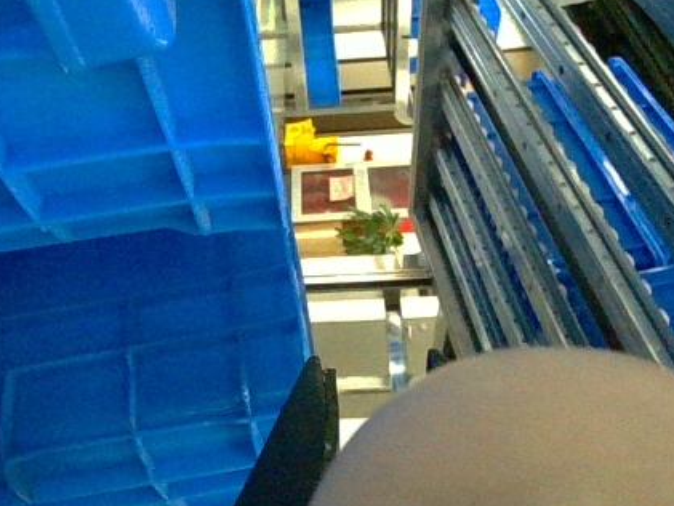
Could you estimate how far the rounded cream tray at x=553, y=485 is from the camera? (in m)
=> 0.068
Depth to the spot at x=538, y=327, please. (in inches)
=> 39.0
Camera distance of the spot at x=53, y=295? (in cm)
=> 30.2
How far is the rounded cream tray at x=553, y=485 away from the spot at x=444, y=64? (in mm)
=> 1140
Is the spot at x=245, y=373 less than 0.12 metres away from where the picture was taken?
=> no
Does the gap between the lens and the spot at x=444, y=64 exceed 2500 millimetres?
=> no
